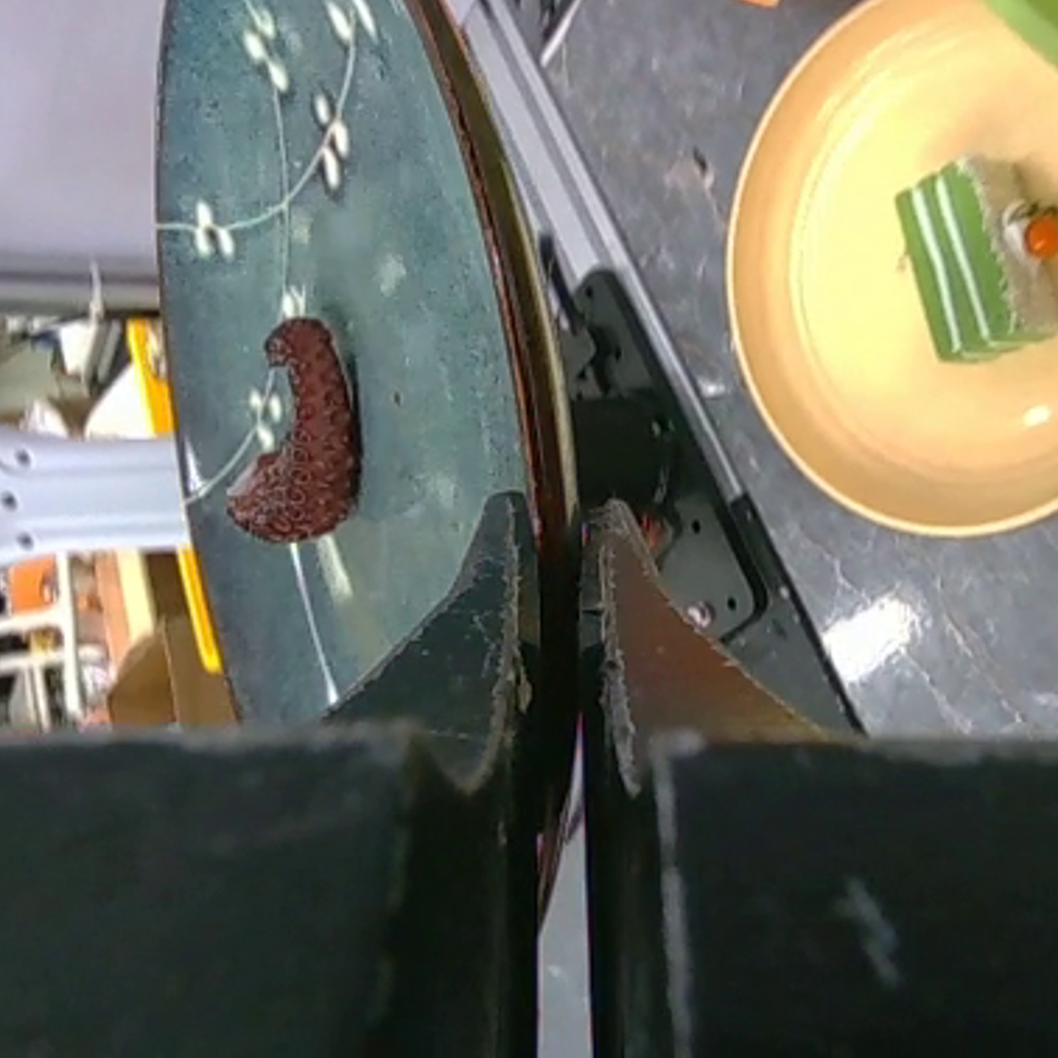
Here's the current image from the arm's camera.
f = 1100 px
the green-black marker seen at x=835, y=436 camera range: Green-black marker not found.
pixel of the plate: x=317, y=275
